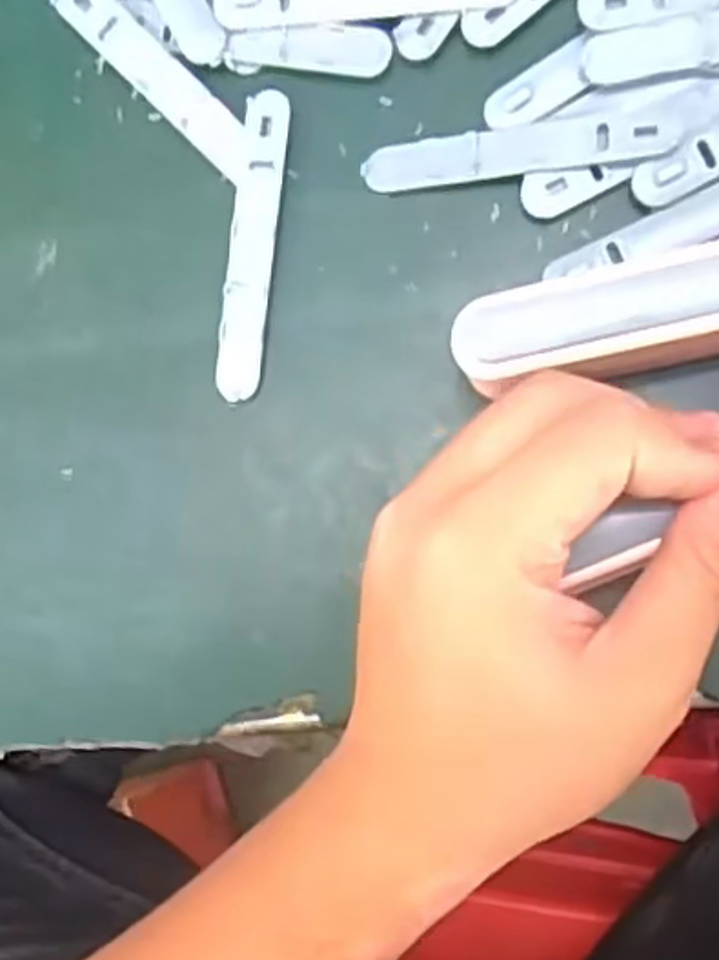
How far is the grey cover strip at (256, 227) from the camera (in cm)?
33.1
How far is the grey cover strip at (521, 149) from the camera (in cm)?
31.6
